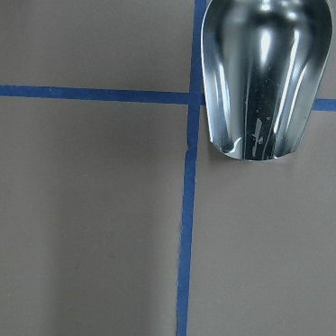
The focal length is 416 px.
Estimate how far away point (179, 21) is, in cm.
35.8
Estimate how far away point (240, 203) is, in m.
0.350
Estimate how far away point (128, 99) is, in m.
0.360
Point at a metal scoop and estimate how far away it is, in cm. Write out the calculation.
Pixel: (266, 63)
Edge pixels: (201, 44), (330, 44)
Span in the image = 330 − 201 = 129 px
True span ≈ 9.5 cm
Depth = focal length × true span ÷ span in the image = 416 × 9.5 ÷ 129 = 30.6 cm
